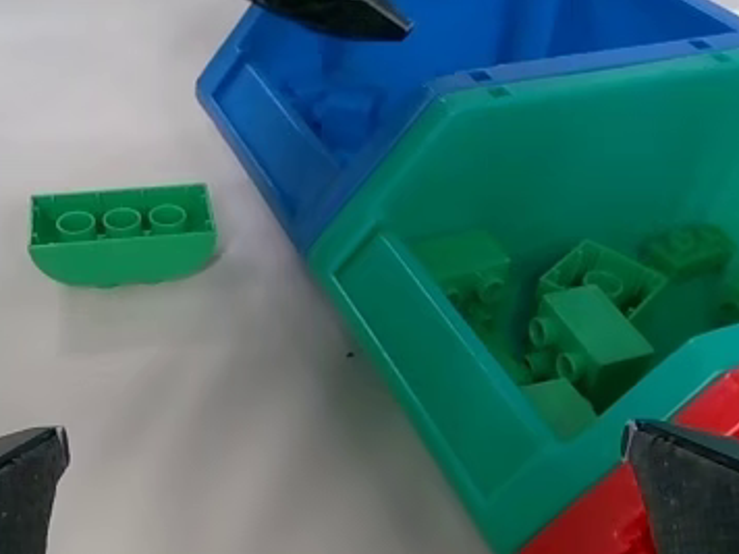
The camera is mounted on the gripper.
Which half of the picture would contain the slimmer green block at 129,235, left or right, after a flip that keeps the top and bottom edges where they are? Right.
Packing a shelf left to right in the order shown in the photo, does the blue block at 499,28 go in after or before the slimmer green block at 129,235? After.
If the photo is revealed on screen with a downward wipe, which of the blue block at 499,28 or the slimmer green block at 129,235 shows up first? The blue block.
